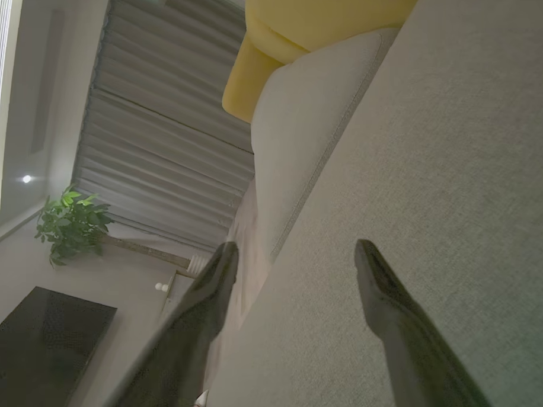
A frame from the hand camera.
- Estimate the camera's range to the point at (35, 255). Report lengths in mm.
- It's 2968 mm away.
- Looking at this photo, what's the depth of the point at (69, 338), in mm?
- It's roughly 2306 mm from the lens.
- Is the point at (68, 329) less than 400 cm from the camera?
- Yes.
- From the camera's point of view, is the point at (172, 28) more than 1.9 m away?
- Yes.
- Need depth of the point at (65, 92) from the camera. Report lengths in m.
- Roughly 3.35 m from the viewpoint.
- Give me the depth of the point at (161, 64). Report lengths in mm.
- 3387 mm from the camera.
